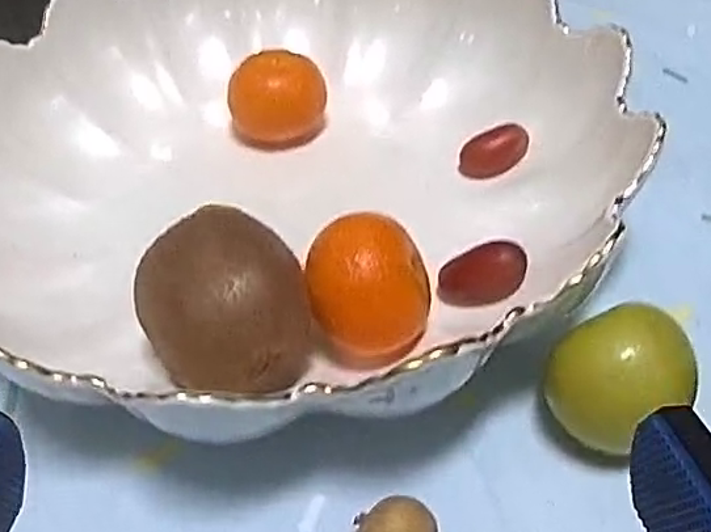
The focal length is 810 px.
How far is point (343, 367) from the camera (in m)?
0.26
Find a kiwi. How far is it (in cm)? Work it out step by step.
Position in the image: (215, 285)
Opposite edges: (134, 299), (307, 299)
Span in pixels = 307 - 134 = 173 px
True span ≈ 5.3 cm
Depth = focal length · true span / span in pixels = 810 · 5.3 / 173 = 24.8 cm
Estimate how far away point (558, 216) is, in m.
0.29
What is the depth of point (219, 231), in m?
0.24
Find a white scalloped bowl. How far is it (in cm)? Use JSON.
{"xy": [76, 143], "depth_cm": 35.2}
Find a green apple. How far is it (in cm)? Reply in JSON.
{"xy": [623, 362], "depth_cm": 21.7}
